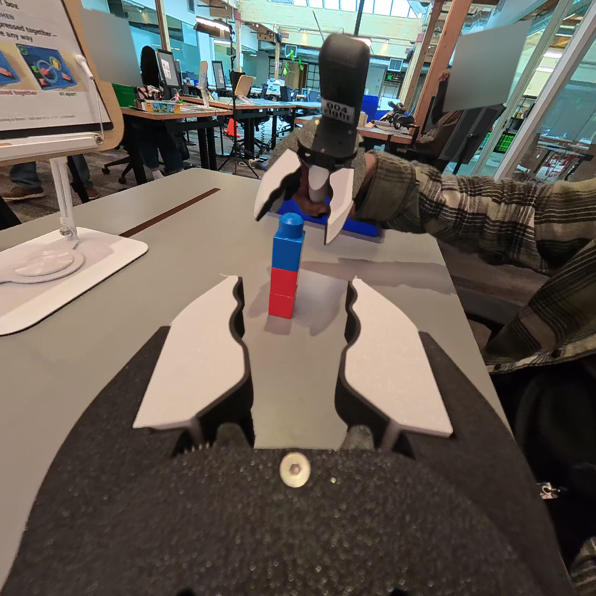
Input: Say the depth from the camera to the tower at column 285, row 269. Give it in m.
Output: 0.286 m.
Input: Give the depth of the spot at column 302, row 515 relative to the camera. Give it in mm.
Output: 43 mm.
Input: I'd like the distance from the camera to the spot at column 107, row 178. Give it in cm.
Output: 266.8 cm.
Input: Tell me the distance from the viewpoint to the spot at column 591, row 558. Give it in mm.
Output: 205 mm.
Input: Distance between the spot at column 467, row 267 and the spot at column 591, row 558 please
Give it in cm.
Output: 231.1 cm.
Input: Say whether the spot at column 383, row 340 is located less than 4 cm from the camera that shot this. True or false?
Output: False.
